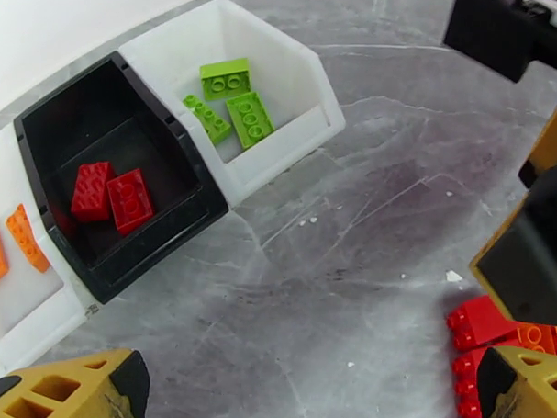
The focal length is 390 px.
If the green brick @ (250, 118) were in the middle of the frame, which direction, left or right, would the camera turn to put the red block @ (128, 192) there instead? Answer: left
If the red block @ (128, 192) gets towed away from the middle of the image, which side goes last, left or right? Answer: right
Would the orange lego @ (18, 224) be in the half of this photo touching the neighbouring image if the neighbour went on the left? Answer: yes
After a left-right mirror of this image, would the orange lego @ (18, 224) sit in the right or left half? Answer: right
